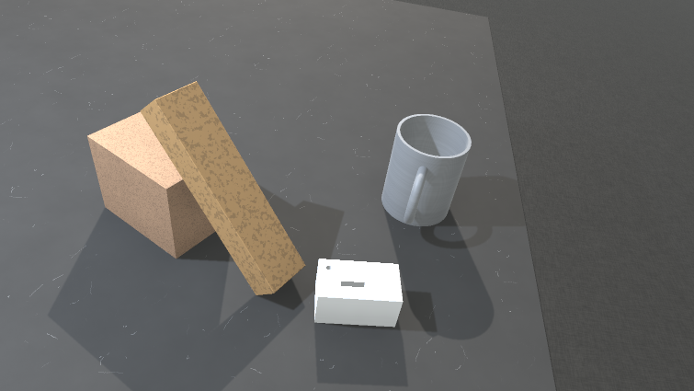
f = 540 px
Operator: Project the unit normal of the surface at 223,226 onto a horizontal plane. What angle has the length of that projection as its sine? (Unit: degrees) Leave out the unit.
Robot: 90
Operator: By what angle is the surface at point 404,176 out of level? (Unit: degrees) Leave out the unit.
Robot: 90
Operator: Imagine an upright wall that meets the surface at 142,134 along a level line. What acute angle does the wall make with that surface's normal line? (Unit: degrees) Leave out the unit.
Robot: 0
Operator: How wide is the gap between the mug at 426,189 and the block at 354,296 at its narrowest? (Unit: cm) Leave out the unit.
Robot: 5.9
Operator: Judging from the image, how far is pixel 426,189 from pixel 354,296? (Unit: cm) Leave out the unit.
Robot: 15.0
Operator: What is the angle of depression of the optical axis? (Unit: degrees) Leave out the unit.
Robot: 41
